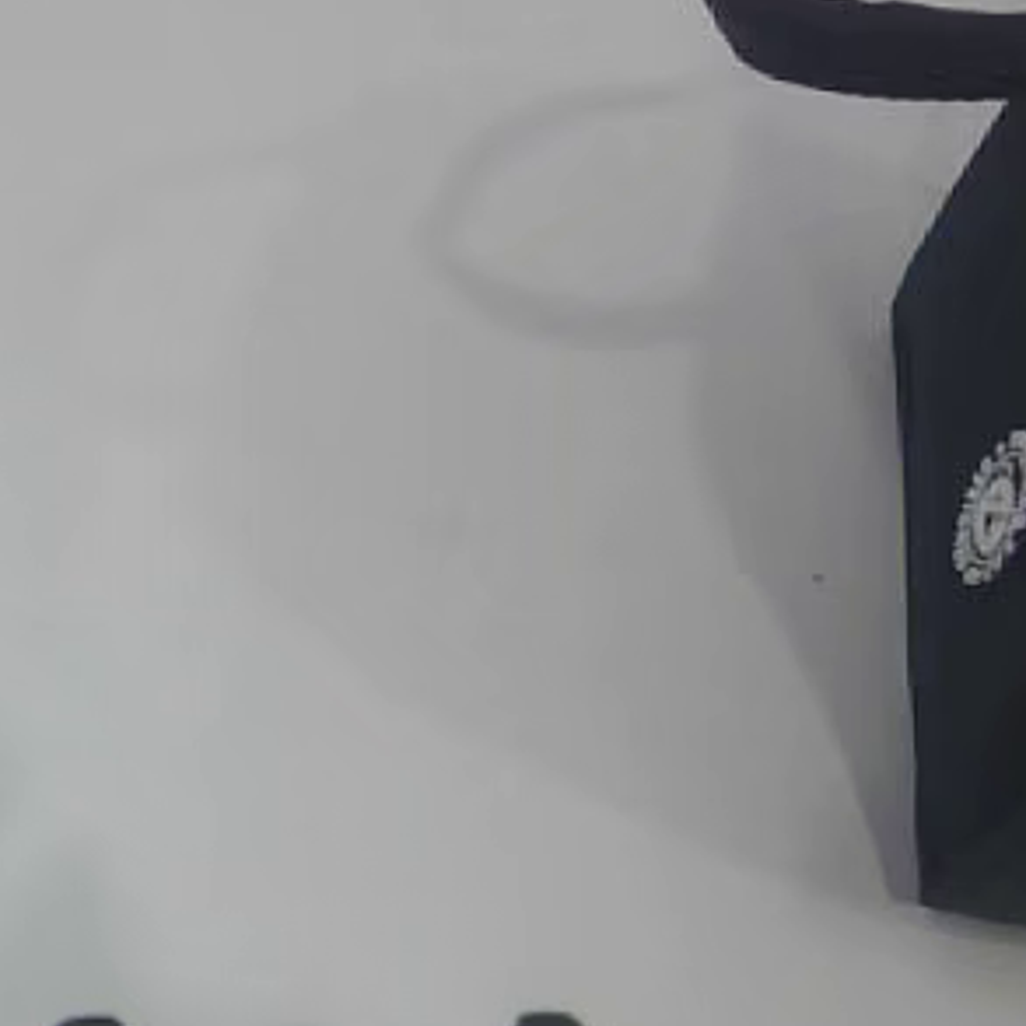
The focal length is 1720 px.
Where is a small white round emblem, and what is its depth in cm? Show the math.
Location: (999, 498)
Endpoints: (972, 586), (1023, 433)
Size in pixels = sqrt((1023 - 972)^2 + (586 - 433)^2) = 161 px
Physical size ≈ 3.4 cm
Depth = focal length * physical size / size in pixels = 1720 * 3.4 / 161 = 36.3 cm
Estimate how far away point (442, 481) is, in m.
0.485
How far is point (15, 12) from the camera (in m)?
0.639
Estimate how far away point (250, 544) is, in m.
0.474
